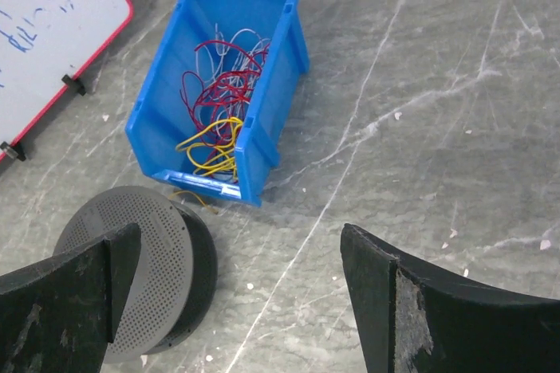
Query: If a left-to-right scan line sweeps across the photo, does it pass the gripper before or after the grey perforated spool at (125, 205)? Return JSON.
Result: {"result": "after"}
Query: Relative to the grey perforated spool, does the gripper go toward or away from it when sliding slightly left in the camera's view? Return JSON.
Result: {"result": "toward"}
